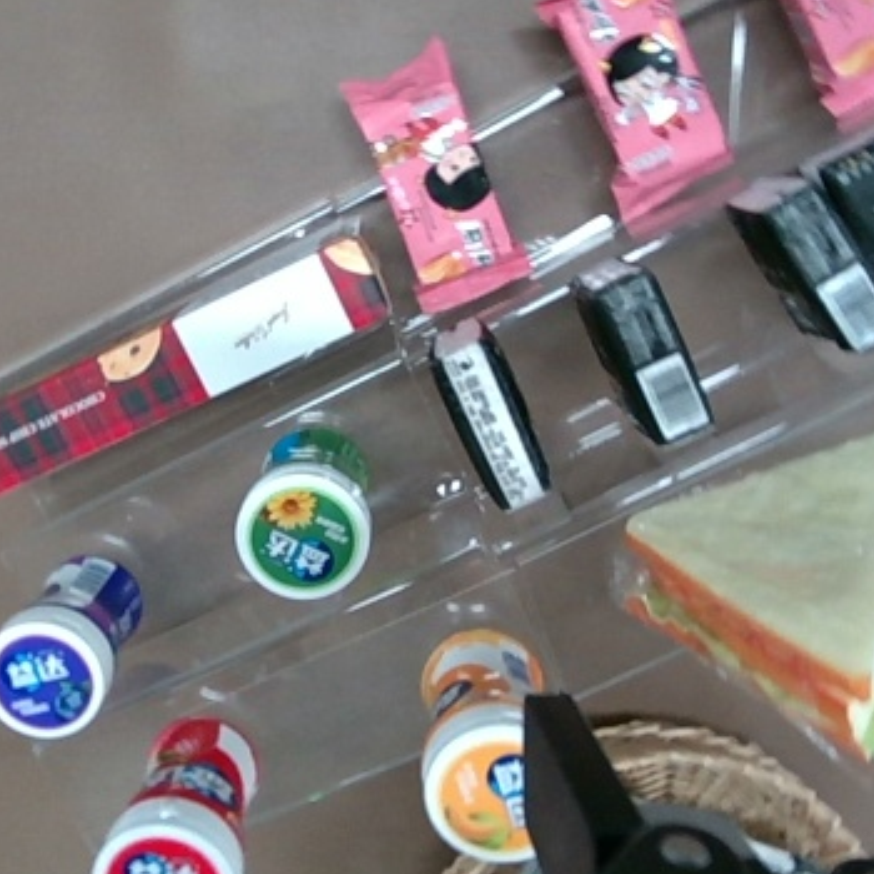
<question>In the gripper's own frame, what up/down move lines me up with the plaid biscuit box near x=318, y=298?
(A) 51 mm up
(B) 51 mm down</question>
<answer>(A) 51 mm up</answer>
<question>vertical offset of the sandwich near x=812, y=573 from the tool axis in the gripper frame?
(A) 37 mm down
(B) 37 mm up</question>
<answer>(A) 37 mm down</answer>
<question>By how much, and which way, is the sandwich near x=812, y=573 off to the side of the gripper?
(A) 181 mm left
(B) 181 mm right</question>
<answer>(B) 181 mm right</answer>
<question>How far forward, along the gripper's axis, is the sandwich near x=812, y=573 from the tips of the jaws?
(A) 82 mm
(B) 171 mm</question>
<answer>(B) 171 mm</answer>
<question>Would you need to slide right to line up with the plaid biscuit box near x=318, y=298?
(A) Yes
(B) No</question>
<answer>(A) Yes</answer>
